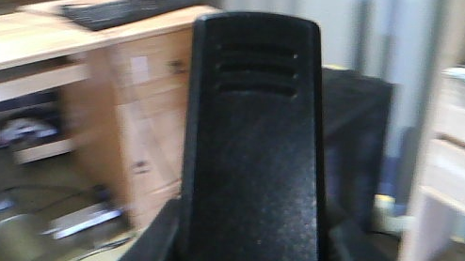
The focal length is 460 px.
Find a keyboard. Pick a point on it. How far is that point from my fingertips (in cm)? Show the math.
Where the fingertips would meet: at (250, 228), depth ≈ 12.0 cm
Keyboard: at (106, 15), depth ≈ 136.8 cm
Forward = object depth - fingertip depth = 136.8 - 12.0 = 124.8 cm
Right of the fingertips ≈ -42.0 cm
Down from the fingertips ≈ -31.6 cm
Total distance = √(forward² + right² + down²) = √(124.8² + (-42.0)² + (-31.6)²) = 135.4 cm
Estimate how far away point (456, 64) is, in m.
1.028
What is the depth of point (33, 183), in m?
1.844
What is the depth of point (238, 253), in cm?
8.7
